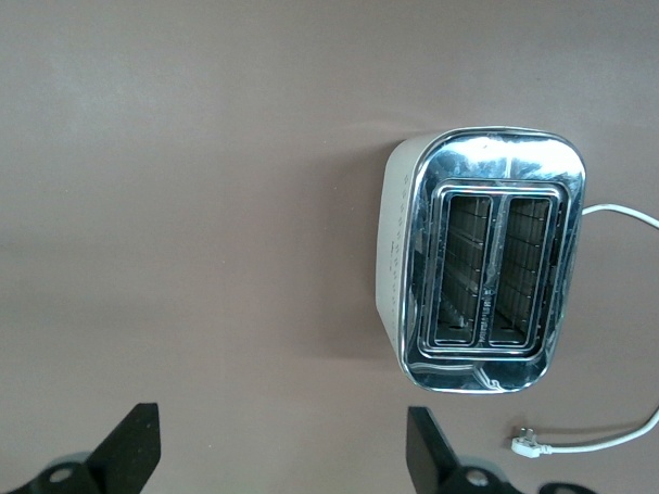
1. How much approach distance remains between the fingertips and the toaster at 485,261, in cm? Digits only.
22.2
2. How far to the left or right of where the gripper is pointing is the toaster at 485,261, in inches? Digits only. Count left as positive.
-6.7
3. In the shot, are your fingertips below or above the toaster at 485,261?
below
